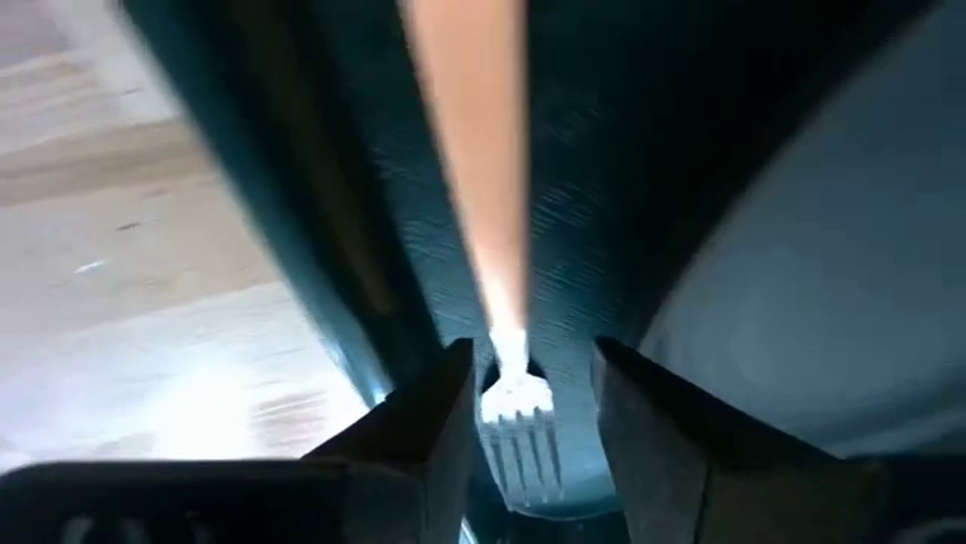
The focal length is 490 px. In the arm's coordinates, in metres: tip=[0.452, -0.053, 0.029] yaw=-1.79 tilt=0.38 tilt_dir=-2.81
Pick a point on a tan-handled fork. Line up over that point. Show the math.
Tan-handled fork: at (480, 197)
Spot straight below the gripper: (510, 277)
Error right in the picture ≈ -0.007 m
Error up in the picture ≈ 0.024 m
Picture right, in the arm's axes = (cos(yaw), sin(yaw)) = (cos(-1.79), sin(-1.79)) = (-0.217, -0.976)
Picture up, in the arm's axes = (-sin(yaw), cos(yaw)) = (0.976, -0.217)
Move = error right * picture right + error up * picture up = -0.007 * (-0.217, -0.976) + 0.024 * (0.976, -0.217) = (0.025, 0.002) m
New position = tip + move = (0.452, -0.053) + (0.025, 0.002) = (0.477, -0.051) m
Distance to move = sqrt(0.025^2 + 0.002^2) = 0.025 m
Already lined up (within 0.02 m)? 0.025 >= 0.02, so no
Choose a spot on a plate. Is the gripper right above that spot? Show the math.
Plate: at (814, 272)
Spot straight below the gripper: (510, 277)
Error right in the picture ≈ 0.093 m
Error up in the picture ≈ -0.010 m
Picture right, in the arm's axes = (cos(yaw), sin(yaw)) = (cos(-1.79), sin(-1.79)) = (-0.217, -0.976)
Picture up, in the arm's axes = (-sin(yaw), cos(yaw)) = (0.976, -0.217)
Move = error right * picture right + error up * picture up = 0.093 * (-0.217, -0.976) + (-0.010) * (0.976, -0.217) = (-0.030, -0.089) m
New position = tip + move = (0.452, -0.053) + (-0.030, -0.089) = (0.422, -0.142) m
Distance to move = sqrt((-0.030)^2 + (-0.089)^2) = 0.094 m
Lined up (within 0.02 m)? 0.094 >= 0.02, so no
